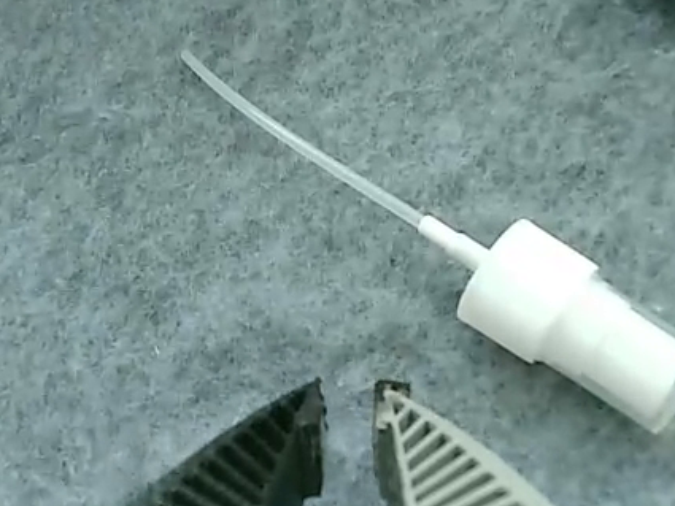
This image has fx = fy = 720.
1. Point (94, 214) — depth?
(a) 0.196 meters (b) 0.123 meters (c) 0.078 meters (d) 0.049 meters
a
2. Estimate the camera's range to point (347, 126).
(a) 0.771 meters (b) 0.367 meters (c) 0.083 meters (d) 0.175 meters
d
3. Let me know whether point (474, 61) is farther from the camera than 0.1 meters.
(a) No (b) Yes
b
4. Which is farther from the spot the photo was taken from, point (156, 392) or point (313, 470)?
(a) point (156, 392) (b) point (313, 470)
a
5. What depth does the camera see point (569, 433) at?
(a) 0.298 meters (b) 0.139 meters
b
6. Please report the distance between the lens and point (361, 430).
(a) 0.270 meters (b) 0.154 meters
b
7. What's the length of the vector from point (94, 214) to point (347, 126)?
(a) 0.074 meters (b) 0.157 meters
a
